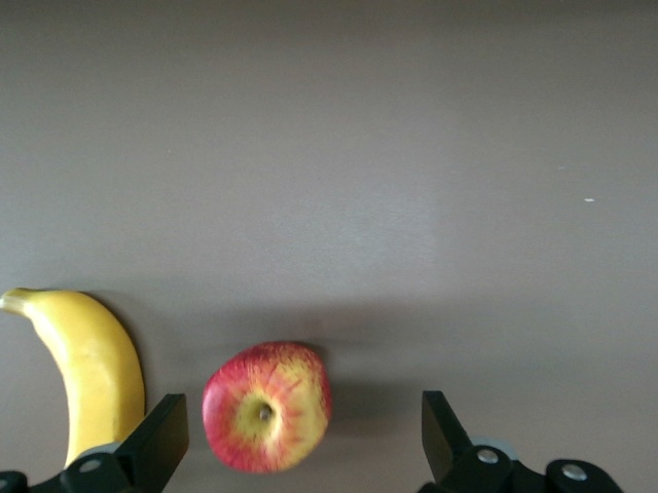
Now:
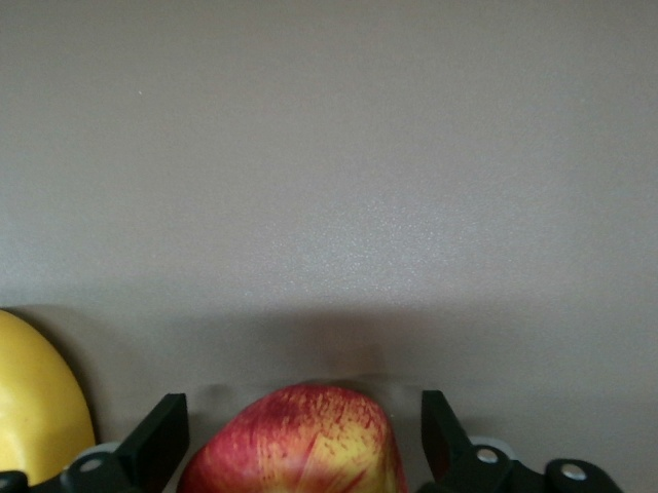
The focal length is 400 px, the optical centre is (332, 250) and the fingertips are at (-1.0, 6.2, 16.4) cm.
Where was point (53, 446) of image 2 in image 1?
[125, 374]
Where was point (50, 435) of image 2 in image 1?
[123, 368]
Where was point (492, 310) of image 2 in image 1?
[391, 300]
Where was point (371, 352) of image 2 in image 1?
[316, 324]
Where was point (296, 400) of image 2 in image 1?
[268, 348]
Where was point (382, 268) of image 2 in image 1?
[324, 273]
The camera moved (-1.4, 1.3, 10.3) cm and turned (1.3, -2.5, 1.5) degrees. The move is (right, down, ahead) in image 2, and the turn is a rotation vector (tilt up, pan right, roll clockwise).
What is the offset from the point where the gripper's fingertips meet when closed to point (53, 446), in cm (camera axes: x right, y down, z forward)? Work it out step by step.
Same point in image 1: (125, 374)
Lens distortion: small
Without the rotation = (125, 374) rotated by (-1.3, 2.5, -1.5) degrees = (149, 386)
Disparity in x = 149 − 53 = 96 px
Pixels from centre = 149 − 332 = -183 px
Depth = (focal length × move right − pixels from centre × move ahead) / disparity = (400 × (-1.4) − (-183) × 10.3) / 96 = (-560 − (-1884.9)) / 96 = 1324.9 / 96 = 13.8 cm
Right of the camera = (x − centre x) × depth / focal length = (53 − 332) × 13.8 / 400 = -9.6 cm
Down from the camera = (y − centre y) × depth / focal length = (446 − 250) × 13.8 / 400 = 6.8 cm
From the fingertips = (right, down, depth) − fingertips = (-9.6, 6.8, 13.8) − (-1.0, 6.2, 16.4) = (-8.6, 0.6, -2.6) cm
Between the fingers? no
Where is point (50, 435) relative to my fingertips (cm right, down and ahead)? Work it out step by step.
Same point in image 1: (123, 368)
Lens distortion: small
Without the rotation = (123, 368) rotated by (-1.3, 2.5, -1.5) degrees = (147, 380)
Disparity in x = 147 − 50 = 97 px
Pixels from centre = 147 − 332 = -185 px
Depth = (focal length × move right − pixels from centre × move ahead) / disparity = (400 × (-1.4) − (-185) × 10.3) / 97 = (-560 − (-1905.5)) / 97 = 1345.5 / 97 = 13.9 cm
Right of the camera = (x − centre x) × depth / focal length = (50 − 332) × 13.9 / 400 = -9.8 cm
Down from the camera = (y − centre y) × depth / focal length = (435 − 250) × 13.9 / 400 = 6.4 cm
From the fingertips = (right, down, depth) − fingertips = (-9.8, 6.4, 13.9) − (-1.0, 6.2, 16.4) = (-8.8, 0.2, -2.5) cm
Between the fingers? no
